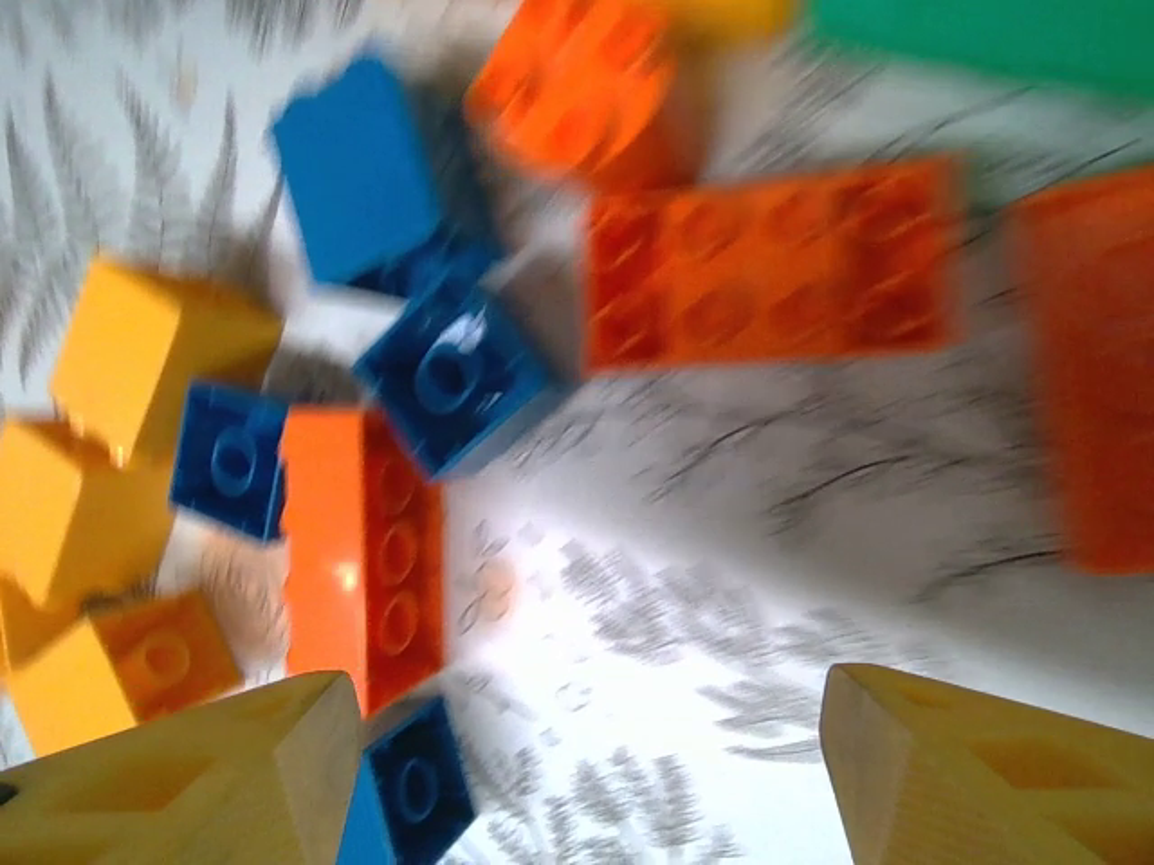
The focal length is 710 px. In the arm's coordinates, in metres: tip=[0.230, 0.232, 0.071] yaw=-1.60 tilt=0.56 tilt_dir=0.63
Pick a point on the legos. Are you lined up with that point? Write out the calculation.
Legos: pixel (776, 262)
Going straight down, the gripper lands at: (688, 596)
Error right in the picture: about 0.021 m
Error up in the picture: about 0.065 m
Picture right, in the arm's axes = (cos(yaw), sin(yaw)) = (cos(-1.60), sin(-1.60)) = (-0.029, -1.000)
Picture up, in the arm's axes = (-sin(yaw), cos(yaw)) = (1.000, -0.029)
Move = error right * picture right + error up * picture up = 0.021 * (-0.029, -1.000) + 0.065 * (1.000, -0.029) = (0.064, -0.023) m
New position = tip + move = (0.230, 0.232) + (0.064, -0.023) = (0.294, 0.209) m
Length of the move = sqrt(0.064^2 + (-0.023)^2) = 0.068 m
Lined up (within 0.02 m)? 0.068 >= 0.02, so no
